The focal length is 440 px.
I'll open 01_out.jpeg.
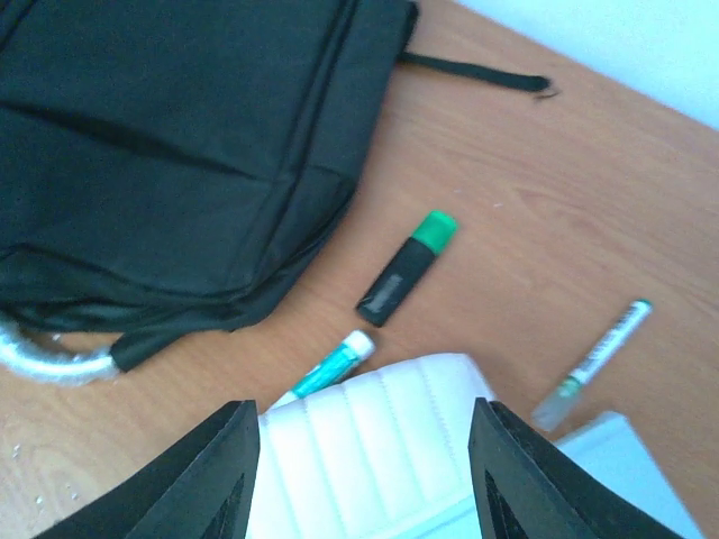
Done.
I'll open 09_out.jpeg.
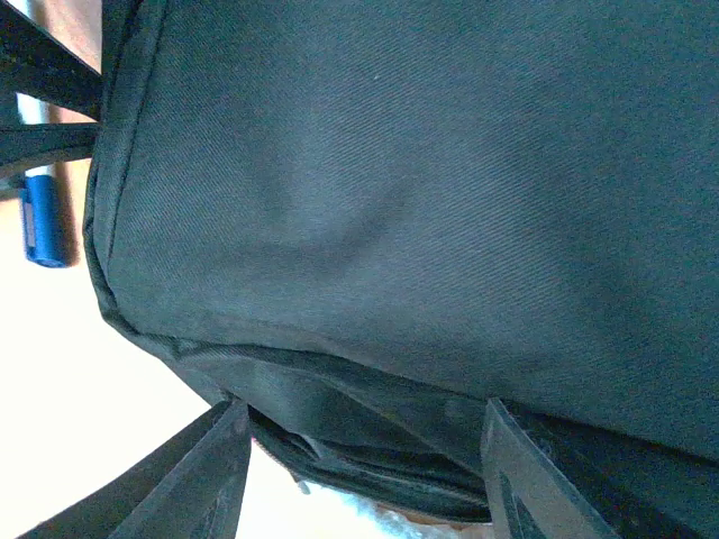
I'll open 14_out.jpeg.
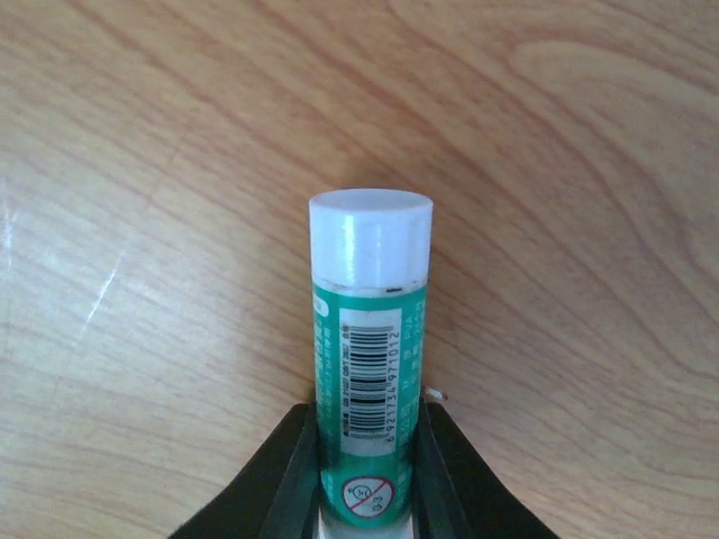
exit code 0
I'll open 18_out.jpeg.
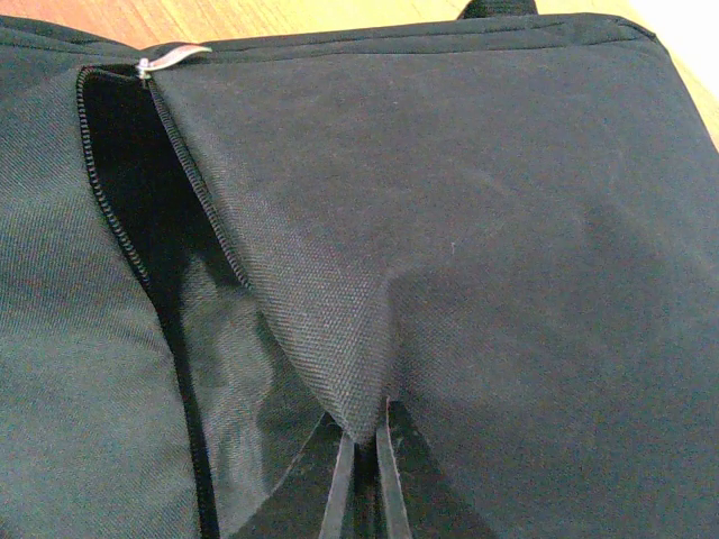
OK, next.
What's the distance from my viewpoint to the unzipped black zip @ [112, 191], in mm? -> 163 millimeters.
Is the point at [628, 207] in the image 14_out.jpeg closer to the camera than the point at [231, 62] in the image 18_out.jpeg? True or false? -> True.
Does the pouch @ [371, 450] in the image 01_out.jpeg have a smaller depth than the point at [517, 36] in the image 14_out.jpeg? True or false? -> False.
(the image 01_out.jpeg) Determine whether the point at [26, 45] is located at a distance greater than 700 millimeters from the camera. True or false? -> False.
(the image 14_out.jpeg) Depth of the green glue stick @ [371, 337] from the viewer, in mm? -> 70 millimeters.
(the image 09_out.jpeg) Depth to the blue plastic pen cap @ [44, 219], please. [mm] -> 191 millimeters.
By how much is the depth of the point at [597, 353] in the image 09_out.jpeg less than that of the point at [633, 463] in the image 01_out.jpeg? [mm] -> 179 millimeters.
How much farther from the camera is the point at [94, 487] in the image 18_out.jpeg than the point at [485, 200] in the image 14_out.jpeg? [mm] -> 48 millimeters.
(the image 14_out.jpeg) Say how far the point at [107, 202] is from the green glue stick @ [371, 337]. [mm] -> 56 millimeters.
